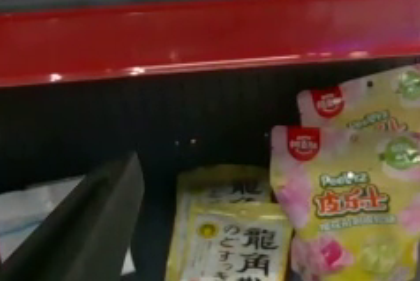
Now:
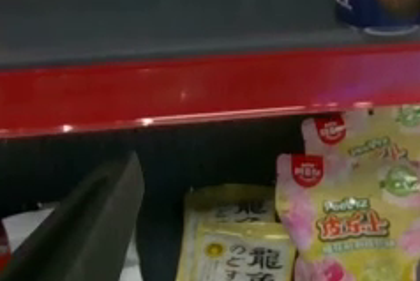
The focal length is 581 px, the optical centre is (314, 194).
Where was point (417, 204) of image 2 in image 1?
[418, 177]
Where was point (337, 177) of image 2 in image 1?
[335, 150]
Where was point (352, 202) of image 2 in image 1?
[350, 176]
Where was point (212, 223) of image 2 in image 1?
[205, 203]
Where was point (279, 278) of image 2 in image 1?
[275, 258]
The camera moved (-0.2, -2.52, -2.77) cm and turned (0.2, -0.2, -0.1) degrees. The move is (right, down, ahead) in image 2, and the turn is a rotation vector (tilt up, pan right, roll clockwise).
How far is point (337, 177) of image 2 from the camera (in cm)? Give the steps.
Match in image 1: (335, 150)
Lens distortion: small
With the camera's turn undone = (335, 150) rotated by (-0.2, 0.2, 0.1) degrees = (337, 152)
Shift in y = 152 - 177 = -25 px
Pixels from centre = 152 - 194 = -42 px
Depth = (focal length × move down - pixels from centre × move ahead) / shift = (581 × (-2.52) - (-42) × (-2.77)) / (-25) = (-1464.12 - 116.34) / (-25) = -1580.46 / (-25) = 63.2 cm
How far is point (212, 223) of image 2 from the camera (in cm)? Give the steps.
Match in image 1: (205, 203)
Lens distortion: small
With the camera's turn undone = (205, 203) rotated by (-0.2, 0.2, 0.1) degrees = (207, 205)
Shift in y = 205 - 223 = -18 px
Pixels from centre = 205 - 194 = 11 px
Depth = (focal length × move down - pixels from centre × move ahead) / shift = (581 × (-2.52) - 11 × (-2.77)) / (-18) = (-1464.12 - (-30.47)) / (-18) = -1433.65 / (-18) = 79.6 cm
